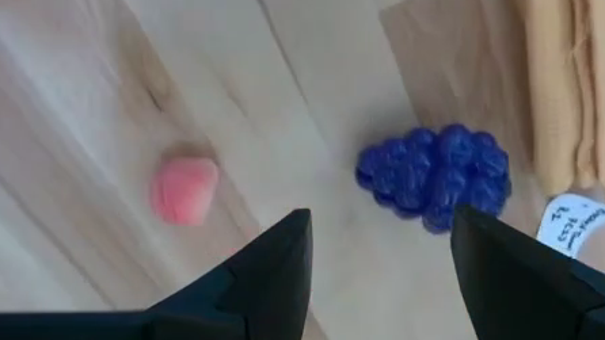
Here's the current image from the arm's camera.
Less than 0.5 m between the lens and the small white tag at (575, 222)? Yes.
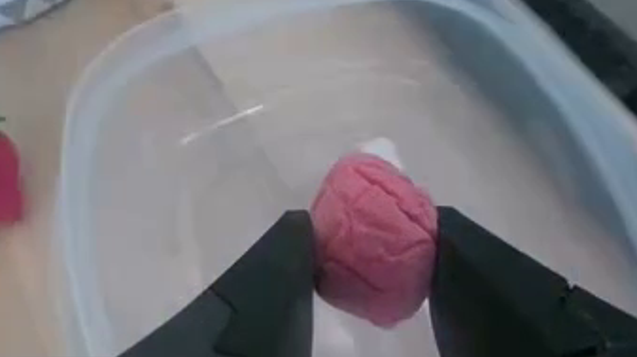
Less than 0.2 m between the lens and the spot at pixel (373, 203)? Yes.
